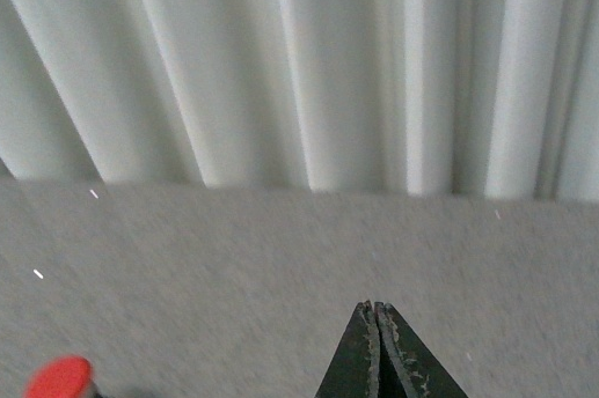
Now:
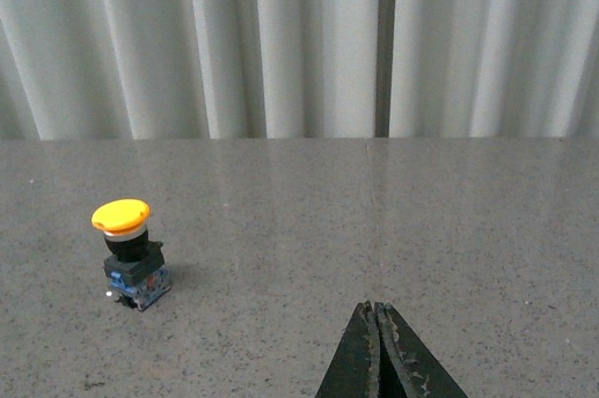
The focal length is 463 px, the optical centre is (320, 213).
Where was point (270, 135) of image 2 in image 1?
[494, 192]
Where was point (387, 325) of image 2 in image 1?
on the gripper
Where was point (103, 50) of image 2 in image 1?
[281, 84]
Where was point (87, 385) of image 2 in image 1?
out of view
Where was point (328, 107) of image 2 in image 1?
[586, 155]
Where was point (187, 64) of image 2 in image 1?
[386, 97]
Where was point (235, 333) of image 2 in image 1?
out of view
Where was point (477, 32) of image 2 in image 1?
out of view
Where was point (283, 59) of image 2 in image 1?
[533, 97]
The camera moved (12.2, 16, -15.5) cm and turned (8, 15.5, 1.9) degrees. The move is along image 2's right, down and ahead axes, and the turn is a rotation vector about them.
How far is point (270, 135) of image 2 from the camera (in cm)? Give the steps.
Same point in image 1: (494, 192)
Lens distortion: small
Corrected for the turn = (494, 192) rotated by (-8, -15.5, -1.9) degrees = (362, 253)
Shift in y = 253 - 135 = 118 px
Pixels from centre = 253 - 213 = 40 px
Depth = (focal length · move down - pixels from centre · move ahead) / shift = (463 · 16 - 40 · (-15.5)) / 118 = (7408 - (-620)) / 118 = 8028 / 118 = 68.0 cm
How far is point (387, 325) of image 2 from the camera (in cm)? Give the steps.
Same point in image 1: it moves with the camera, so can't triangulate
Estimated depth ≈ 8.8 cm
